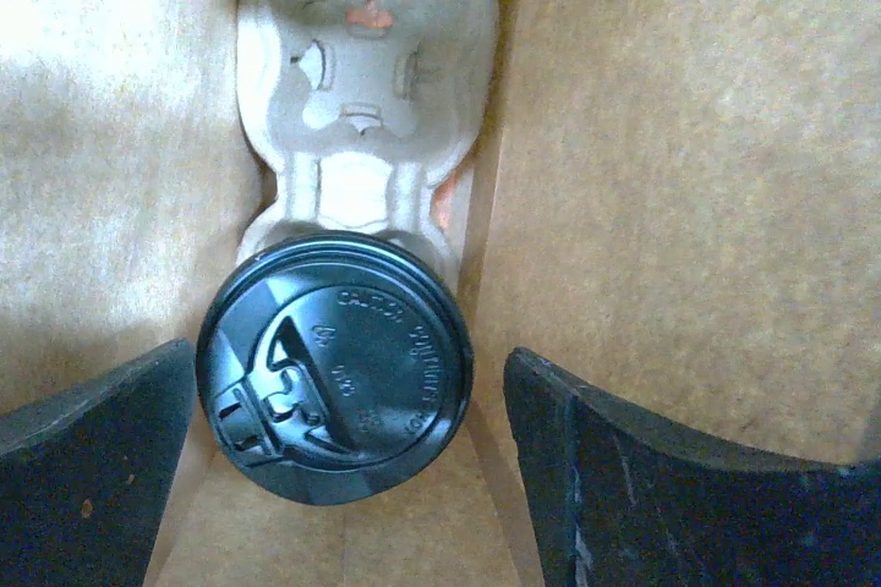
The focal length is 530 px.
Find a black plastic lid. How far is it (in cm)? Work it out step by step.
Location: (337, 347)
Endpoints: (205, 414), (462, 317)
Apparent span = sqrt((462 - 205)^2 + (414 - 317)^2) = 275 px
Actual span ≈ 7.5 cm
Depth = focal length * actual span / apparent span = 530 * 7.5 / 275 = 14.5 cm
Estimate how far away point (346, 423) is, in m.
0.143
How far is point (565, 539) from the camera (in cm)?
10.1
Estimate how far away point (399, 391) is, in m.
0.141
